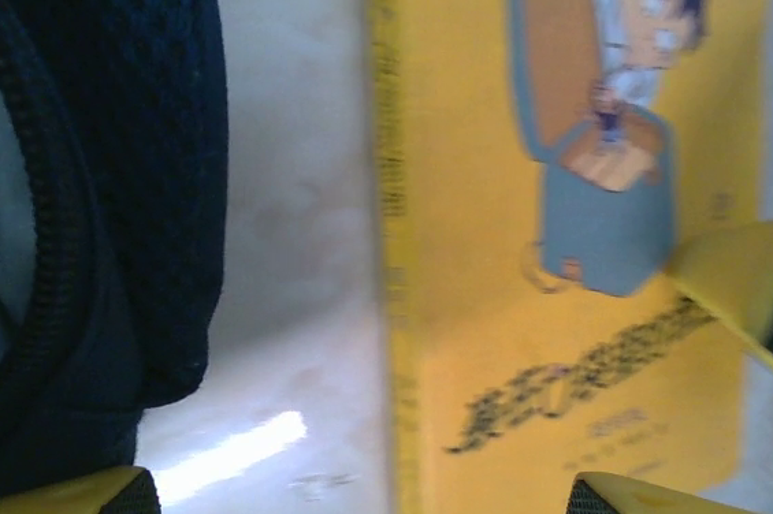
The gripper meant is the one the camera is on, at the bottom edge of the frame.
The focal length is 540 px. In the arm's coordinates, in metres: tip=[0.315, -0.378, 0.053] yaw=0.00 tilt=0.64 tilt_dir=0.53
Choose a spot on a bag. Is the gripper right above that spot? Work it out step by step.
Bag: at (73, 289)
Spot straight below the gripper: (273, 427)
Error right in the image ≈ -0.040 m
Error up in the image ≈ 0.037 m
Image right, in the arm's axes = (cos(yaw), sin(yaw)) = (cos(0.00), sin(0.00)) = (1.000, 0.000)
Image up, in the arm's axes = (-sin(yaw), cos(yaw)) = (0.000, 1.000)
Move = error right × image right + error up × image up = -0.040 × (1.000, 0.000) + 0.037 × (0.000, 1.000) = (-0.040, 0.037) m
Target = tip + move = (0.315, -0.378) + (-0.040, 0.037) = (0.275, -0.341) m
Length of the move = √((-0.040)² + 0.037²) = 0.054 m
Lined up (within 0.02 m)? 0.054 ≥ 0.02, so no
